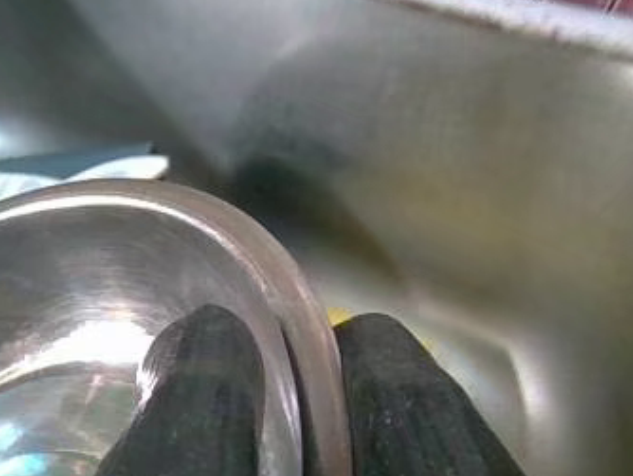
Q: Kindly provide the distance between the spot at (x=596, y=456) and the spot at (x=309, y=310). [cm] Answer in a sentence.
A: As the crow flies, the spot at (x=596, y=456) to the spot at (x=309, y=310) is 16.0 centimetres.
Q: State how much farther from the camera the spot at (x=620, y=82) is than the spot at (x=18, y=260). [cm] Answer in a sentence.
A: The spot at (x=620, y=82) is more remote from the camera than the spot at (x=18, y=260) by 4.7 centimetres.
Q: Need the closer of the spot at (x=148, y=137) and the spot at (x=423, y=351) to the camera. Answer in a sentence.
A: Checking the spot at (x=148, y=137) against the spot at (x=423, y=351), the one with less depth is the spot at (x=423, y=351).
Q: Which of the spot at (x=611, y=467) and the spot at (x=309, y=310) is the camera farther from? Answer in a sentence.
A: As for the spot at (x=611, y=467) and the spot at (x=309, y=310), the farther away is the spot at (x=611, y=467).
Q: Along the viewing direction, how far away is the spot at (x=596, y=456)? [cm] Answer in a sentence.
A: The depth of the spot at (x=596, y=456) is 22.4 centimetres.
